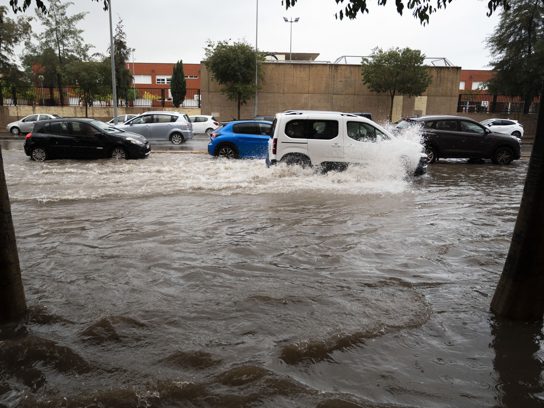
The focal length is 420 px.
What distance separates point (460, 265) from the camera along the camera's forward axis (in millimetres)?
5113

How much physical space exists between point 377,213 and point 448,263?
240cm

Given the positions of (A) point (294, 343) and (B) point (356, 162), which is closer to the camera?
(A) point (294, 343)

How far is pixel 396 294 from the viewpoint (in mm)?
4256

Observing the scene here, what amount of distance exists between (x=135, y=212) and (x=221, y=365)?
4985mm

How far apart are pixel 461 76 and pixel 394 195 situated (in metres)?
65.9

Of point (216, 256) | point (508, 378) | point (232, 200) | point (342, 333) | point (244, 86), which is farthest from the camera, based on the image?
point (244, 86)

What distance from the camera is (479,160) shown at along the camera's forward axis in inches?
625

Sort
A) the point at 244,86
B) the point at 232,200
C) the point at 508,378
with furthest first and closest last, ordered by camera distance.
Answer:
the point at 244,86, the point at 232,200, the point at 508,378

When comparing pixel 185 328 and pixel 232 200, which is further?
pixel 232 200

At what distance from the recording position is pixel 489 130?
15193mm

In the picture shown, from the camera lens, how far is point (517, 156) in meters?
15.0

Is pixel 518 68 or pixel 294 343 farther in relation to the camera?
pixel 518 68

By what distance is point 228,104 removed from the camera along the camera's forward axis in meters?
34.9

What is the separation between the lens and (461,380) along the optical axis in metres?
2.95

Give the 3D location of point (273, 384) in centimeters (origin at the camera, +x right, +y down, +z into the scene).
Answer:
(1, 124, 290)

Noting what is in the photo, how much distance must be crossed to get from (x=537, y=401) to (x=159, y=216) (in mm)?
5899

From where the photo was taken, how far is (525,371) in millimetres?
3080

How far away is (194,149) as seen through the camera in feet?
60.8

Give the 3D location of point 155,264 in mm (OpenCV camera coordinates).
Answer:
(-1393, 726, 5013)

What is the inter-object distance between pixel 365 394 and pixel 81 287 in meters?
3.09

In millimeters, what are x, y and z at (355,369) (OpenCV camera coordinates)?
(610, 1206, 3077)

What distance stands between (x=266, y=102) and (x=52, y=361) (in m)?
33.0
